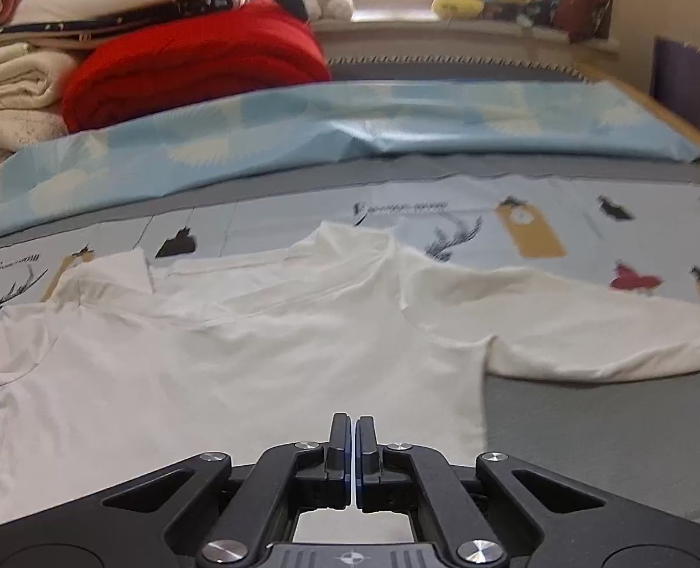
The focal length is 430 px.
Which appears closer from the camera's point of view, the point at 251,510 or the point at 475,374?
the point at 251,510

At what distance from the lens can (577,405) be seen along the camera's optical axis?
31.6 cm

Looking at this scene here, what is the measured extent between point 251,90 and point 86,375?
0.617m

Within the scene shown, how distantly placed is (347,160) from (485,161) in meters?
0.220

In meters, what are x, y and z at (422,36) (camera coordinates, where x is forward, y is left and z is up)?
(1.163, -0.216, 0.763)

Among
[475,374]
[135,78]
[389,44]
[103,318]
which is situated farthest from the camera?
[389,44]

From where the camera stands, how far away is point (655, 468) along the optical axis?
0.846 feet

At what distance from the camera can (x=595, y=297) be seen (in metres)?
0.409

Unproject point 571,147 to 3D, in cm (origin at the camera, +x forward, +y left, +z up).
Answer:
(68.5, -39.5, 25.6)

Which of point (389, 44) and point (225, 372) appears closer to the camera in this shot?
point (225, 372)

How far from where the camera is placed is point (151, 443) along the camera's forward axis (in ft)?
1.025

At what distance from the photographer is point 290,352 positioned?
383 mm

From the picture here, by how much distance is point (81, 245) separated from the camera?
565 mm

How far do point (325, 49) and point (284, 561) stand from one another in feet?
4.506

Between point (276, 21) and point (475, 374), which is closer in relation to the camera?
point (475, 374)

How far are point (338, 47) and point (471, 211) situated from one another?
922 mm

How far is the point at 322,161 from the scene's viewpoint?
2.212 ft

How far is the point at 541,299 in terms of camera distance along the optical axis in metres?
0.413

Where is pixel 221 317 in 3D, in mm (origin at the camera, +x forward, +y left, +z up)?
(421, 129, -32)

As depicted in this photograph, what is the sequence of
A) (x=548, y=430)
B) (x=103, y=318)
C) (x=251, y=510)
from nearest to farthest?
(x=251, y=510) < (x=548, y=430) < (x=103, y=318)

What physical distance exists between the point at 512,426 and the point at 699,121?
129.7 cm

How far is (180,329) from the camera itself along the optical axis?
416 millimetres

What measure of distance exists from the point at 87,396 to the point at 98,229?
0.342 metres
